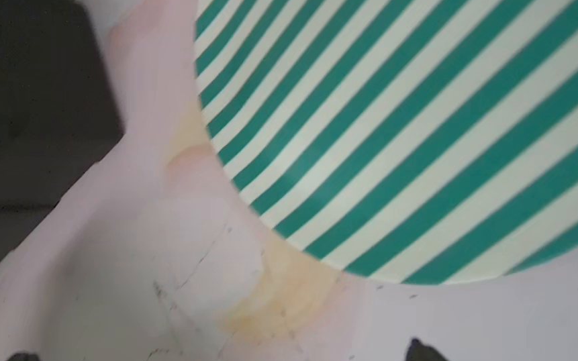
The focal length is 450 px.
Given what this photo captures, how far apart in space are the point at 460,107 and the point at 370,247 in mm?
75

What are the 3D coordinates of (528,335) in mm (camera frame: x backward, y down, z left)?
(-206, 55, -92)

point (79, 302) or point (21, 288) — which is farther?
point (21, 288)

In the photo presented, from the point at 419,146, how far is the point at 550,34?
0.217ft

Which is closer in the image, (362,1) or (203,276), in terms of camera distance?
(362,1)

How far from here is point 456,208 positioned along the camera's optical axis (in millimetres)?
218

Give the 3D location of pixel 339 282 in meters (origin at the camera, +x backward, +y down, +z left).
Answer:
(-0.250, 0.047, -0.023)

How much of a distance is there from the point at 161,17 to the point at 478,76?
22.7cm

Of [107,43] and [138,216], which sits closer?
[138,216]

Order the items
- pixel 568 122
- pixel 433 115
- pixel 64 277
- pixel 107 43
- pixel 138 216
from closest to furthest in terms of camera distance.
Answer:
pixel 568 122 → pixel 433 115 → pixel 138 216 → pixel 107 43 → pixel 64 277

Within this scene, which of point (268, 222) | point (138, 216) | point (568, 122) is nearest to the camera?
point (568, 122)

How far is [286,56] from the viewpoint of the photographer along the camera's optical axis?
26.4 centimetres

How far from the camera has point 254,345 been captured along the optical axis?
11.00 inches

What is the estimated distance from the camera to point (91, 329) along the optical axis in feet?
1.225

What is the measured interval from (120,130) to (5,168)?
8.9 centimetres

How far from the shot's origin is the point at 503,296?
210 mm

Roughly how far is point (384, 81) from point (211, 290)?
0.163 metres

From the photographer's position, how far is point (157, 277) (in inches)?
12.87

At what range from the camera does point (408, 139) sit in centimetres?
22.8

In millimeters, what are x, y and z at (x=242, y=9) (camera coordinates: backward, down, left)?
(-283, -105, 31)

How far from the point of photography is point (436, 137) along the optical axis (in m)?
0.221

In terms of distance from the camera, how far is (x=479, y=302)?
0.215 metres

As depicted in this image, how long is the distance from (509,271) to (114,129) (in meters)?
0.272
